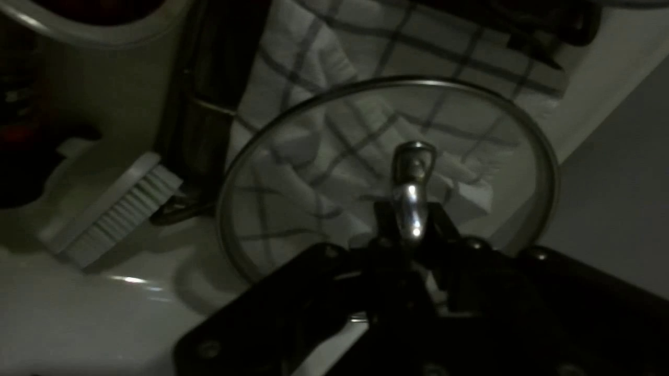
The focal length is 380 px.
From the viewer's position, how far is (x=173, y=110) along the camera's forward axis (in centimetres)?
23.9

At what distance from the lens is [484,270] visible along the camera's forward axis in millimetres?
106

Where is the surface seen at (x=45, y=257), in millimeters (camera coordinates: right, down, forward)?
(-230, 54, 304)

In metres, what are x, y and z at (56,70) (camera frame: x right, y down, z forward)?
(-0.157, -0.067, 0.216)

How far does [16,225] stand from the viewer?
27.9 cm

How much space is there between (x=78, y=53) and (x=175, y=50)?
0.169 feet

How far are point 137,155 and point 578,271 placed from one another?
25.5 cm

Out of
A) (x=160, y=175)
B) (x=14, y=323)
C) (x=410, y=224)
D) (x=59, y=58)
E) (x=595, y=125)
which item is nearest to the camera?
(x=410, y=224)

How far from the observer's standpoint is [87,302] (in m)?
0.34

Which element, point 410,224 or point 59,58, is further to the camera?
point 59,58

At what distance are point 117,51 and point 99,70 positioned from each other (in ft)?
0.05

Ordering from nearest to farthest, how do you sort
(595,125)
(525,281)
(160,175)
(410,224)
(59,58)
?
(525,281), (410,224), (59,58), (160,175), (595,125)

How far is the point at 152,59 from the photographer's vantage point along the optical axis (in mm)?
220

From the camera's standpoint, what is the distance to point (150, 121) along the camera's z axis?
0.24m

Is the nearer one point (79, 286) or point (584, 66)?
point (584, 66)

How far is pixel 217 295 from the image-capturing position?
1.203 ft

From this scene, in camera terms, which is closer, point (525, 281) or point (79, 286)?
point (525, 281)

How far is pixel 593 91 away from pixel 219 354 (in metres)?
0.31

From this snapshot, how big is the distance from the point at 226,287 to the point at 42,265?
146mm

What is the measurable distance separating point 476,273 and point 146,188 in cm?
22.6

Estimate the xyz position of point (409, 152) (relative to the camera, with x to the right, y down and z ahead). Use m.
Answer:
(0.030, -0.015, 0.157)

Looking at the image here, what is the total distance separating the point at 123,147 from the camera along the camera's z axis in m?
0.25

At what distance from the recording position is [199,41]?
21.4 cm
